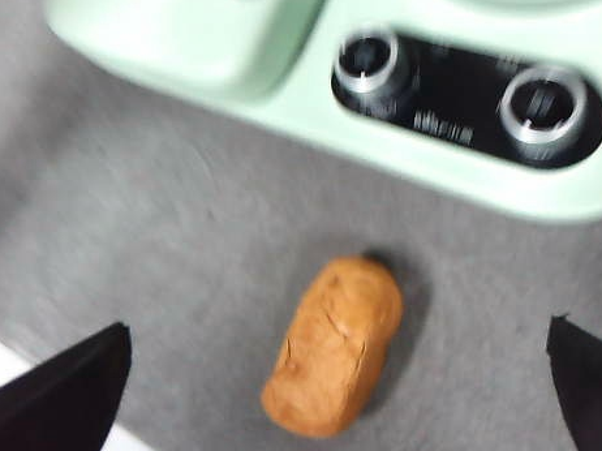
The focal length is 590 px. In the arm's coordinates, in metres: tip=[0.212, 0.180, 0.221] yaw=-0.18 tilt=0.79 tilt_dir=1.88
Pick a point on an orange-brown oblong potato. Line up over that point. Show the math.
Orange-brown oblong potato: at (347, 318)
Spot straight below the gripper: (507, 369)
Error right in the image ≈ -0.065 m
Error up in the image ≈ 0.022 m
Image right, in the arm's axes = (cos(yaw), sin(yaw)) = (cos(-0.18), sin(-0.18)) = (0.984, -0.179)
Image up, in the arm's axes = (-sin(yaw), cos(yaw)) = (0.179, 0.984)
Move = error right × image right + error up × image up = -0.065 × (0.984, -0.179) + 0.022 × (0.179, 0.984) = (-0.060, 0.033) m
New position = tip + move = (0.212, 0.180) + (-0.060, 0.033) = (0.152, 0.213) m
Length of the move = √((-0.060)² + 0.033²) = 0.068 m
Lined up before the move (within 0.02 m)? 0.068 ≥ 0.02, so no
